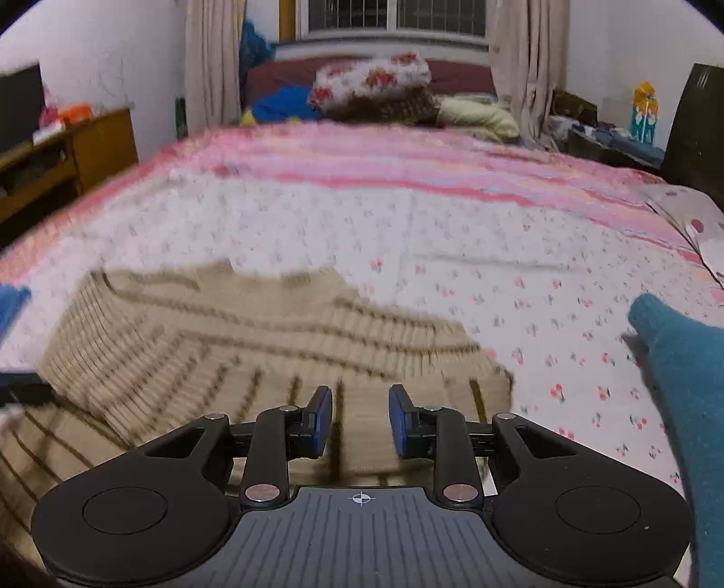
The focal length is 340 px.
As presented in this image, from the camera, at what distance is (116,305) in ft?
0.873

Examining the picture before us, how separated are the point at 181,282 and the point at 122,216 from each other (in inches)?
13.34

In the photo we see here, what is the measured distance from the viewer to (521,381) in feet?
0.763

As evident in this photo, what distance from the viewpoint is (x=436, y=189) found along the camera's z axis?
0.531 m

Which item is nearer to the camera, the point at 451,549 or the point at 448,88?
the point at 451,549

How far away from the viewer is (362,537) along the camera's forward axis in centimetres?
4.6

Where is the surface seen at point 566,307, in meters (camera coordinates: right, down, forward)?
(0.207, -0.006, 0.301)

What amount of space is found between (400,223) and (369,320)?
211 mm

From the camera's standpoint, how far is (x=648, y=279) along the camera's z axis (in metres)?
0.355

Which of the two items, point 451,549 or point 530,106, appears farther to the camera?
point 530,106

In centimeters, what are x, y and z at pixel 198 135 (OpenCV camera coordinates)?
(-61.4, -66.3, 102.9)

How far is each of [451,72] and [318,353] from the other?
1981 mm

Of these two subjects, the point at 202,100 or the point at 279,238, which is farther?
the point at 202,100

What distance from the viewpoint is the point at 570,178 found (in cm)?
66.2

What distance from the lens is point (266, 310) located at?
274mm

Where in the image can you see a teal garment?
(678, 385)

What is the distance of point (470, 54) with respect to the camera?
153.2 centimetres

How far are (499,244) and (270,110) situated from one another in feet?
5.693
